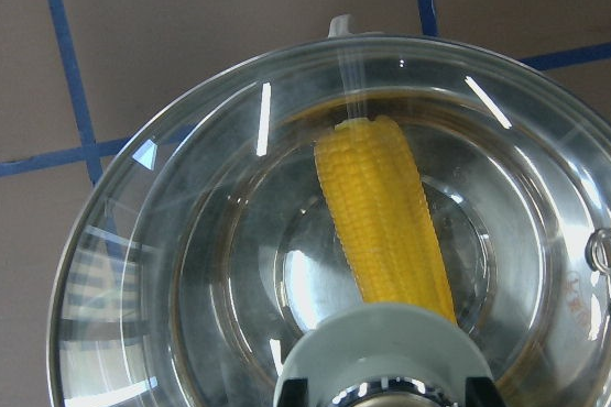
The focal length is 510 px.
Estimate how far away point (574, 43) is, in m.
0.331
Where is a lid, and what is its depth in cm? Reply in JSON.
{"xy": [203, 262], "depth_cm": 24.6}
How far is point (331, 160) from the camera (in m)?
0.256
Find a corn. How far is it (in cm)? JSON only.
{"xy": [369, 176], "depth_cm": 25.2}
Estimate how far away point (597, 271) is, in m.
0.226
